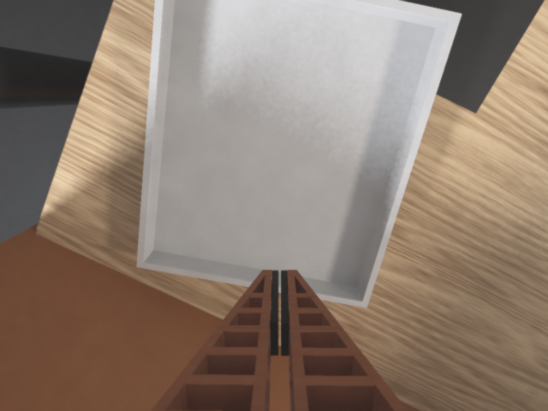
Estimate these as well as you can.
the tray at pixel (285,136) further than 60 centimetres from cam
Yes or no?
No

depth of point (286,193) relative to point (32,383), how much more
12.3 centimetres

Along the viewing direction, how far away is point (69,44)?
113.1 centimetres

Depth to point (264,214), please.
41.0 centimetres

